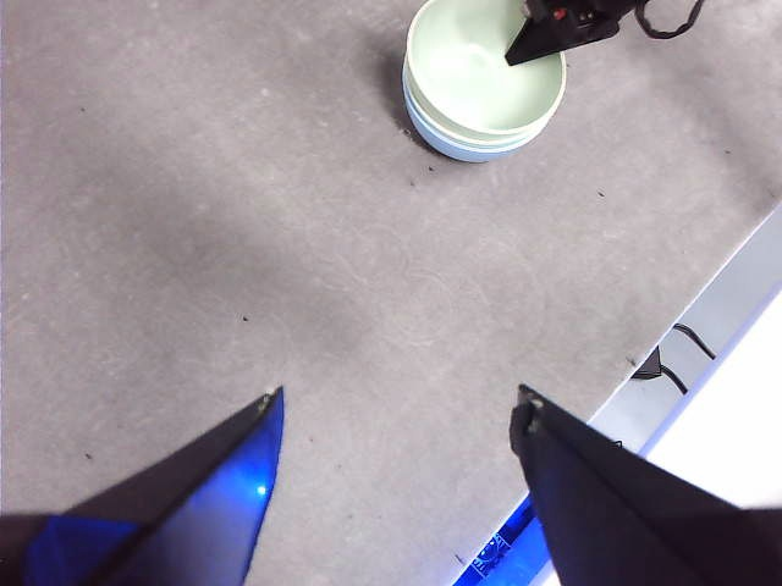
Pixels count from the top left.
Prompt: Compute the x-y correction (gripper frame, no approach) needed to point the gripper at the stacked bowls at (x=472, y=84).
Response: Right 2.6 inches; up 2.9 inches

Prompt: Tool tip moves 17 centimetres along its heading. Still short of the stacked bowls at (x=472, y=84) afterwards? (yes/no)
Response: Yes

